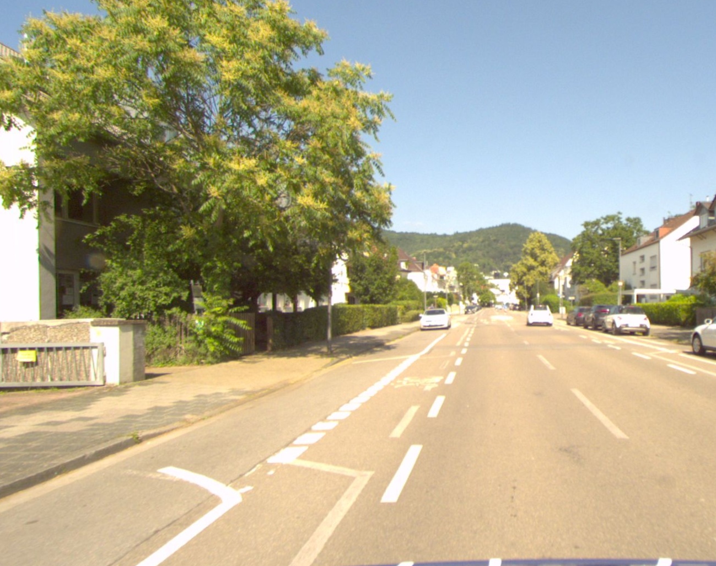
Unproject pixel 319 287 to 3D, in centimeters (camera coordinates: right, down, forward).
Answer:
(-111, 18, 1917)

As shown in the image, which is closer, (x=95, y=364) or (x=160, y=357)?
(x=95, y=364)

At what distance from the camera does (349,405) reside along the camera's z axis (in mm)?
8915

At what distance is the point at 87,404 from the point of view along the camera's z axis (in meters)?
10.2

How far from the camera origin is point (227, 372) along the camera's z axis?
46.0 feet

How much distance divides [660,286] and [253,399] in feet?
148

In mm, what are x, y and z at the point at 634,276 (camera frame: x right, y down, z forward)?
(31689, -872, 51945)

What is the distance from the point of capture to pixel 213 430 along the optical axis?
26.6ft

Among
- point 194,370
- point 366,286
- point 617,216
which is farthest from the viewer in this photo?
point 617,216

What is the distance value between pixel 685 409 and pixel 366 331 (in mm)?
23519

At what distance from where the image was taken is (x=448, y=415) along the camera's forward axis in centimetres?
743

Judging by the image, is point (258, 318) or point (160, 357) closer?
point (160, 357)

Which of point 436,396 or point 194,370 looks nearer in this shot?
point 436,396

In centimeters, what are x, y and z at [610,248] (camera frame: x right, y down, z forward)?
(3677, -526, 6683)

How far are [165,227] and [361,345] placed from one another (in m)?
8.01

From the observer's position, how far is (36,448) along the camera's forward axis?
7.21m

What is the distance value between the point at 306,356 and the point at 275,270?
3046 mm

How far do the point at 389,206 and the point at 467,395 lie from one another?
8.00 meters

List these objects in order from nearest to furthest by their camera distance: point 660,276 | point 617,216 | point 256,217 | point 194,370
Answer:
point 256,217 → point 194,370 → point 660,276 → point 617,216

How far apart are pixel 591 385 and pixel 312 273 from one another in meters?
11.0

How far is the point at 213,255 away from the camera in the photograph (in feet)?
50.5

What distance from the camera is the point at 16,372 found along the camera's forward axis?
37.7ft

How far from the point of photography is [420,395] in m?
9.29
